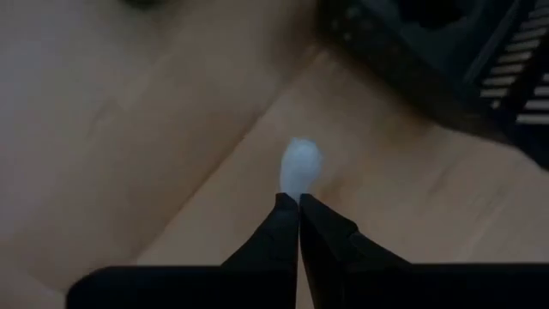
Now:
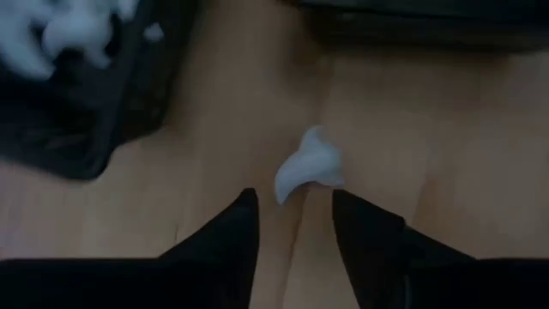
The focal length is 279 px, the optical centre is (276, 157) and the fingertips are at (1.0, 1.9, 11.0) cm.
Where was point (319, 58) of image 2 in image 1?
[309, 45]
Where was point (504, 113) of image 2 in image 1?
[409, 159]
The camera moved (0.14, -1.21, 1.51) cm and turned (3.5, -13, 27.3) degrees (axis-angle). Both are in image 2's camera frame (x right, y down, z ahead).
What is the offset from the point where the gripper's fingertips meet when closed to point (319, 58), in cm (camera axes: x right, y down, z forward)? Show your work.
Match in image 1: (309, 45)
Lens distortion: small
With the camera's turn undone = (309, 45) rotated by (-3.5, 13, -27.3) degrees = (319, 43)
Parallax in y = 43 - 58 = -15 px
Pixels from centre = 43 - 157 = -114 px
Depth = (focal length · move down - pixels from centre · move ahead) / parallax = (279 · (-1.21) - (-114) · 1.51) / (-15) = (-337.59 - (-172.14)) / (-15) = -165.45 / (-15) = 11.0 cm
Right of the camera = (x - centre x) · depth / focal length = (319 - 276) · 11.0 / 279 = 1.7 cm
Down from the camera = (y - centre y) · depth / focal length = (58 - 157) · 11.0 / 279 = -3.9 cm
From the fingertips = (right, down, depth) - fingertips = (1.7, -3.9, 11.0) - (1.0, 1.9, 11.0) = (0.7, -5.8, 0.0) cm
Would the fingertips close on that exact spot? no
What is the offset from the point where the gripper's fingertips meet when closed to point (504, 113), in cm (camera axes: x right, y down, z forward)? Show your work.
Match in image 1: (409, 159)
Lens distortion: small, but the parallax is too slight for a reliable depth
Depth by eye ≈ 11.5 cm
Right of the camera ≈ 9.6 cm
Down from the camera ≈ -1.8 cm
From the fingertips = (right, down, depth) - fingertips = (9.6, -1.8, 11.5) - (1.0, 1.9, 11.0) = (8.6, -3.7, 0.5) cm
Would the fingertips close on that exact spot? no
